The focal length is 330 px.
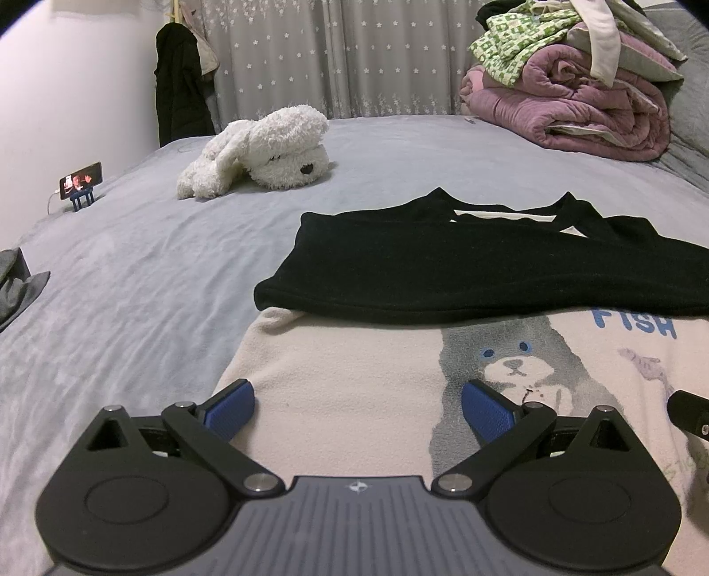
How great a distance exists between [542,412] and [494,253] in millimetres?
165

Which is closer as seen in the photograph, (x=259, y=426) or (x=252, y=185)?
(x=259, y=426)

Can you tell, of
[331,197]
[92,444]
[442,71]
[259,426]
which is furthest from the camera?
[442,71]

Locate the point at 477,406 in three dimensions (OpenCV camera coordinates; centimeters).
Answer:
(4.7, 3.9, 12.0)

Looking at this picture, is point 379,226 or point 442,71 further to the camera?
point 442,71

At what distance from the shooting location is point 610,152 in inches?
24.53

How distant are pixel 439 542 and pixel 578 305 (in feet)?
0.629

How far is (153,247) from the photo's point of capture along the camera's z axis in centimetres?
32.1

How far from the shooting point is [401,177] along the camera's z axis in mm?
436

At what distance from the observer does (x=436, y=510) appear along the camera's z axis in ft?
0.166

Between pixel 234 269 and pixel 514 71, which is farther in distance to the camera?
pixel 514 71

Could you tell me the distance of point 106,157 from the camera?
1.388 metres

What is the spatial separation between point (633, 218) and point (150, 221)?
624 mm

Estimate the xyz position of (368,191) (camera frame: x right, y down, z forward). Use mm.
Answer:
(13, -142, 390)

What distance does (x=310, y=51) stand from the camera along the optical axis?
1742 millimetres

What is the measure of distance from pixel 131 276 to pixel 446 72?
2335mm

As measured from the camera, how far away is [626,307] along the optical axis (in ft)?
0.565

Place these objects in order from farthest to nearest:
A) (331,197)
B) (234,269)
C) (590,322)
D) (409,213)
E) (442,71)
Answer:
1. (442,71)
2. (331,197)
3. (409,213)
4. (234,269)
5. (590,322)

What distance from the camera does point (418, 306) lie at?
0.610 ft

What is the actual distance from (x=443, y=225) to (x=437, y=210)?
3.3 cm

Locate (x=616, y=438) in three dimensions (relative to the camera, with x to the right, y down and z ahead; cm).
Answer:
(7.3, 3.7, 6.6)

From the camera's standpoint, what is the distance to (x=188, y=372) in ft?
0.555

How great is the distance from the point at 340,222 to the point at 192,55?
2.416 meters
